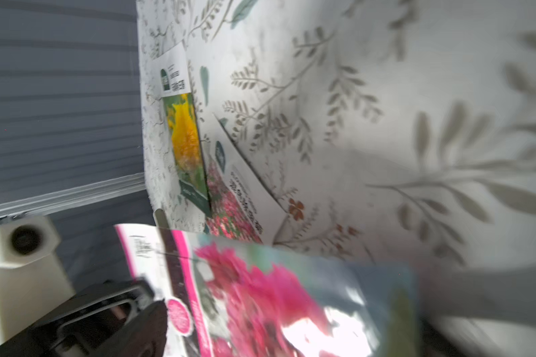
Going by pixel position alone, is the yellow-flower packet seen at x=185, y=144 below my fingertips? No.
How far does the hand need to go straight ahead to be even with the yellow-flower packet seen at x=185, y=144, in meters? Approx. 0.210 meters.
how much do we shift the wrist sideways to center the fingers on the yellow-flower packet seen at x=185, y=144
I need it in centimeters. 11.9 centimeters left, approximately.
